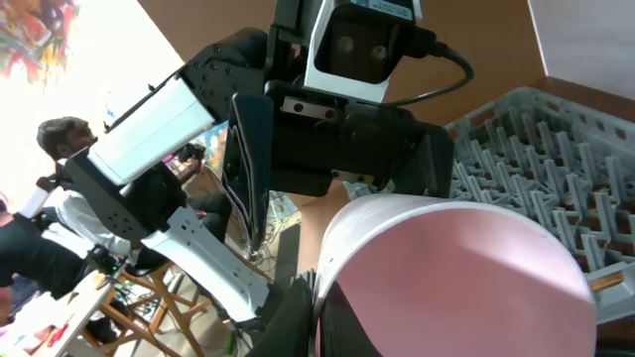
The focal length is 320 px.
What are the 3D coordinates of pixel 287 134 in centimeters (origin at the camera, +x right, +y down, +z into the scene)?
(-1.7, -2.8, 20.8)

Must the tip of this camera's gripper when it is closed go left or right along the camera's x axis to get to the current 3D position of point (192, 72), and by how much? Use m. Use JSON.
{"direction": "left", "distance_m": 0.104}

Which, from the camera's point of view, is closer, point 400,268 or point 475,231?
point 475,231

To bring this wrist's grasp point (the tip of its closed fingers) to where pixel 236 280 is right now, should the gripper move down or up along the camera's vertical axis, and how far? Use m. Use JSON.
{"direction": "down", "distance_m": 0.117}

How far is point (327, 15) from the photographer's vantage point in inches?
6.00

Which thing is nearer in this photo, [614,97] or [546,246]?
[546,246]

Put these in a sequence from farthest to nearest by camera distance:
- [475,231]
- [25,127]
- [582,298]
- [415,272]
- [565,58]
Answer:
1. [25,127]
2. [565,58]
3. [415,272]
4. [475,231]
5. [582,298]

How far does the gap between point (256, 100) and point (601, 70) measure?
2.773ft

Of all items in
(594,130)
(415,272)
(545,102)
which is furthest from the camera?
(545,102)

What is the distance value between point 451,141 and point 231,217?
2.322m

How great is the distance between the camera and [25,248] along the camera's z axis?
1.439 metres

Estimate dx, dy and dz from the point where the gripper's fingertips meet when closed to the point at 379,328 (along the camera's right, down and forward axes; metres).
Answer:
(0.026, 0.025, 0.033)

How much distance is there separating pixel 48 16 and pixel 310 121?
2953mm

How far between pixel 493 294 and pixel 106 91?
9.643 feet

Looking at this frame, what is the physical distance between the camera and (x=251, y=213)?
5.83 inches

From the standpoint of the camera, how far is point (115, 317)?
1869 millimetres

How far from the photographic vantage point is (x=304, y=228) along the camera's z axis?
37.13 inches

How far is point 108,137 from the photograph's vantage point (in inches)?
13.81

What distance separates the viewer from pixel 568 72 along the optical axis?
2.580ft

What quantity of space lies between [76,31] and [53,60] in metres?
0.313

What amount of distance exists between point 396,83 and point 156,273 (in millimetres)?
1721

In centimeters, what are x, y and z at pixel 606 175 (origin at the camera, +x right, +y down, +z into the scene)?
(48.4, -0.4, 52.8)

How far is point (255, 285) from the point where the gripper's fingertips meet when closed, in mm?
433

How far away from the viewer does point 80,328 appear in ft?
4.125

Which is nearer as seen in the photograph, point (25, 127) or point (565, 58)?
point (565, 58)

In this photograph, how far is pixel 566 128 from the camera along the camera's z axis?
616 mm

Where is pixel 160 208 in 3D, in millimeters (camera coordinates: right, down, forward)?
(-202, 41, 420)
